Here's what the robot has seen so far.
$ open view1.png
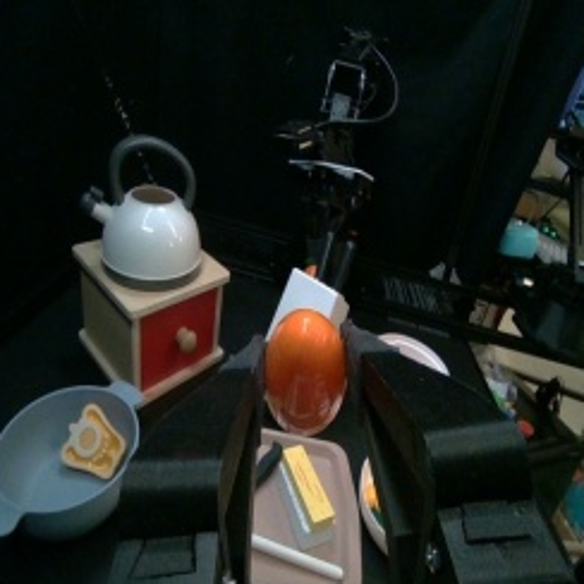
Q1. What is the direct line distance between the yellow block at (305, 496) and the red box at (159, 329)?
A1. The segment joining the yellow block at (305, 496) and the red box at (159, 329) has a length of 23.5 cm.

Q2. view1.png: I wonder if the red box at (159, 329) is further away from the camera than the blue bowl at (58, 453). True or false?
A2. True.

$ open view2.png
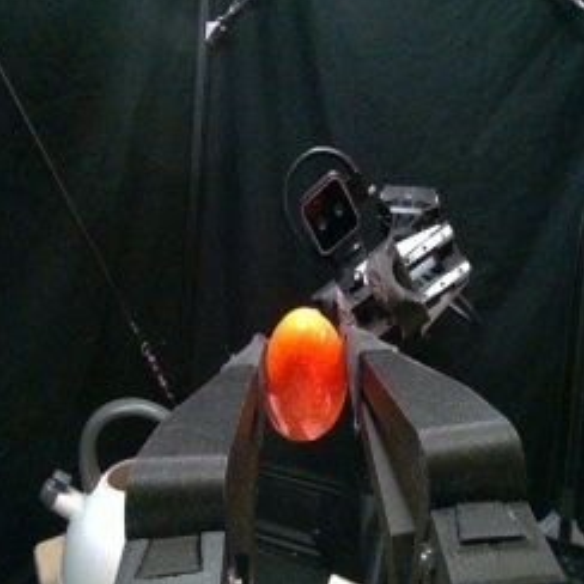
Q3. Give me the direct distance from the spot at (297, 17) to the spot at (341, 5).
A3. Measured point to point, the spot at (297, 17) and the spot at (341, 5) are 8.1 cm apart.

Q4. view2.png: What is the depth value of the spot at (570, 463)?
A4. The spot at (570, 463) appears at a camera distance of 63.1 cm.

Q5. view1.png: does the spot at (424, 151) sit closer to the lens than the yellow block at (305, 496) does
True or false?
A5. False.

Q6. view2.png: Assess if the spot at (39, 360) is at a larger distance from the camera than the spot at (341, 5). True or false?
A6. False.

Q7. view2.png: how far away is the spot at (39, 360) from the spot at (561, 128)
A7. The Euclidean distance from the spot at (561, 128) to the spot at (39, 360) measures 86.5 cm.

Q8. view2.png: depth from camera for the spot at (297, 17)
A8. Relative to the camera, the spot at (297, 17) sits at a depth of 69.9 cm.

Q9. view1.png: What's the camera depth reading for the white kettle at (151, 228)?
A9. From where the picture was taken, the white kettle at (151, 228) is about 45.1 cm away.

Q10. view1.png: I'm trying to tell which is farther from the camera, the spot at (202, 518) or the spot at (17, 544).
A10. Of the spot at (202, 518) and the spot at (17, 544), the one with the larger depth is the spot at (17, 544).

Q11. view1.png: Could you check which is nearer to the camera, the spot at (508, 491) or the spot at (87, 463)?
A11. The spot at (508, 491) and the spot at (87, 463) differ in depth, and the closer of them is the spot at (508, 491).

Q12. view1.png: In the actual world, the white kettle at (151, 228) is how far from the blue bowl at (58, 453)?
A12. Measured in 3D, the distance from the white kettle at (151, 228) to the blue bowl at (58, 453) is 21.2 cm.

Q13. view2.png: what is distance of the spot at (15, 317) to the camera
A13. The spot at (15, 317) lies at roughly 48.3 cm from the camera.

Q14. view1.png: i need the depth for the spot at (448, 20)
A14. The spot at (448, 20) lies at roughly 73.5 cm from the camera.

